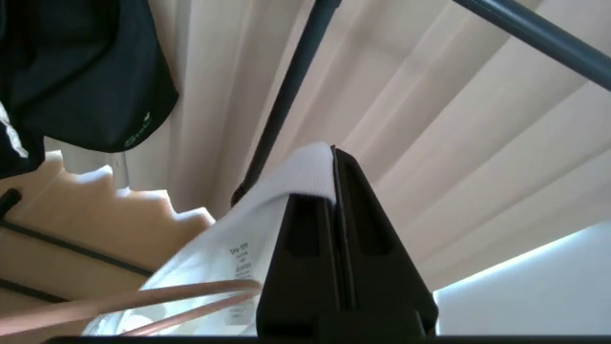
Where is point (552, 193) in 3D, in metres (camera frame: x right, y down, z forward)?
(0.668, 0.052, 0.833)

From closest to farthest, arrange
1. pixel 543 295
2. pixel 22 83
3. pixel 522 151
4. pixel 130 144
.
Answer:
pixel 22 83 → pixel 130 144 → pixel 522 151 → pixel 543 295

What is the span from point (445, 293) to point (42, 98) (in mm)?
1469

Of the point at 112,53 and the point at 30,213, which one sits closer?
the point at 112,53

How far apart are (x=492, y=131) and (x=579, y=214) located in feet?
1.362

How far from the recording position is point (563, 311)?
0.881m

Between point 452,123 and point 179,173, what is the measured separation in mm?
875

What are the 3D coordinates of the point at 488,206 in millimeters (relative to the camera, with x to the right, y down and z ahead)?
(549, 98, 927)

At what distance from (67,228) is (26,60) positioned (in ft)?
2.917

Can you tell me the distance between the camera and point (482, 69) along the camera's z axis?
2.073 ft

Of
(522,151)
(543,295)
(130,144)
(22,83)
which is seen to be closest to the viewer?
(22,83)

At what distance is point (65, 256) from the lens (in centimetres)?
104.4

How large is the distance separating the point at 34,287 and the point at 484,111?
1.375 m

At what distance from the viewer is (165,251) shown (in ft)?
3.843

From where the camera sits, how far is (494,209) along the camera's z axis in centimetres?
93.3

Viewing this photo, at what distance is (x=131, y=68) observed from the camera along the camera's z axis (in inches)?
20.59

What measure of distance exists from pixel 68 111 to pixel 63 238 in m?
0.807

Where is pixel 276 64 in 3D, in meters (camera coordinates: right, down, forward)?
(-0.067, -0.262, 0.747)

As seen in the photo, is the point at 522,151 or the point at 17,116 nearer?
the point at 17,116

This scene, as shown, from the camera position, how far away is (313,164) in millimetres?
114

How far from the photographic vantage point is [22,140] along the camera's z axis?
49.7 cm

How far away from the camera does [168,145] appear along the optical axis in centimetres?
104.3

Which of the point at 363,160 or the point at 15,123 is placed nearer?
the point at 15,123
